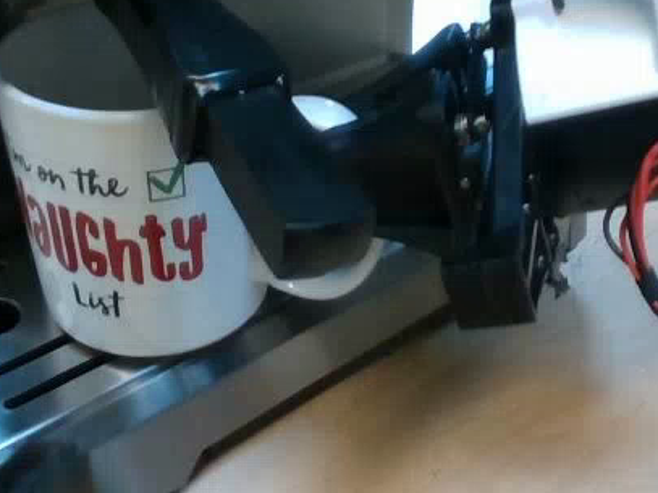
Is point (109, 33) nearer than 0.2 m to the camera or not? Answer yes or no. No.
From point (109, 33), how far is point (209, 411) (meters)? Roughly 0.131 m.
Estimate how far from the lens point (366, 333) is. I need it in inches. Roughly 15.4 in.
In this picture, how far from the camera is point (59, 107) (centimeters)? Roughly 28.1 cm.
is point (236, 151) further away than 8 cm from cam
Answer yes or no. Yes.
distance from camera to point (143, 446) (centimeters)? Roughly 32.6 cm.
